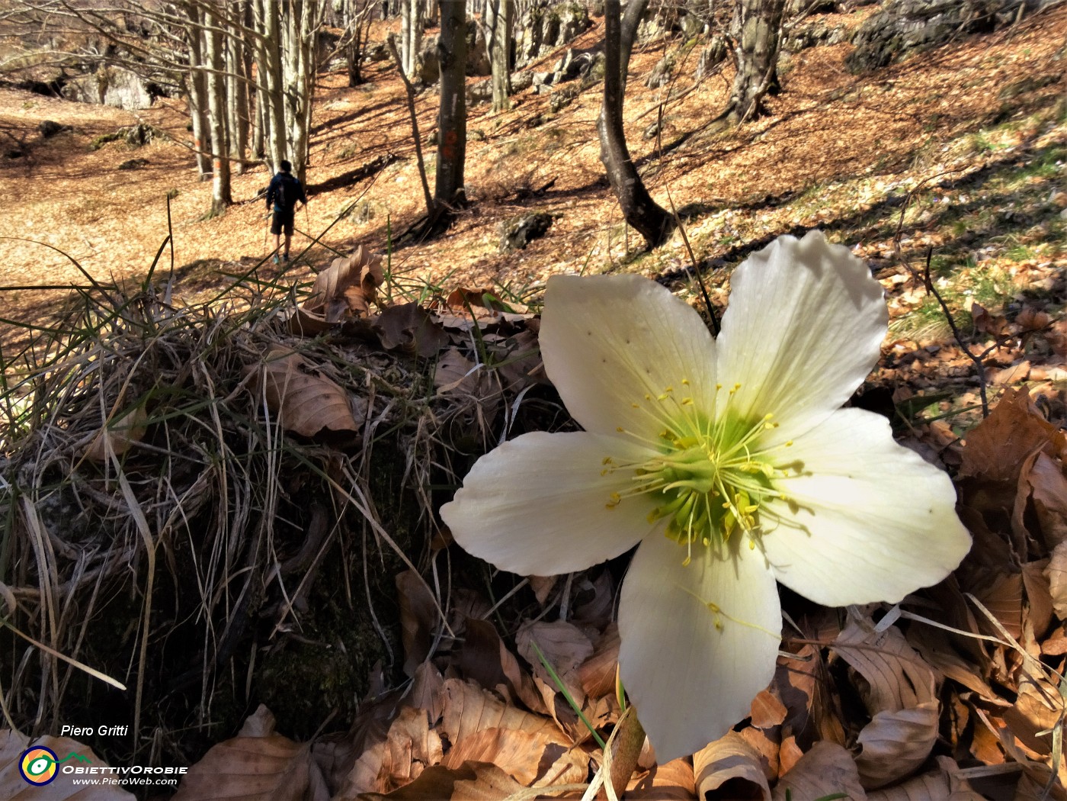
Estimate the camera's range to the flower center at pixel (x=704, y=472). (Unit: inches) Approx. 4.8 inches
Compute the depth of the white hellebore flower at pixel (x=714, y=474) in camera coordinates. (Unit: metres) Approx. 0.121 metres
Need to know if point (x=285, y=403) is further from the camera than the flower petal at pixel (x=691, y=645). Yes
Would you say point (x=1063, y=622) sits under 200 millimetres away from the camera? Yes
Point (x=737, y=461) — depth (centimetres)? Approx. 12.1 centimetres
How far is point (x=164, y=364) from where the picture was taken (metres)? Approx. 0.154 metres
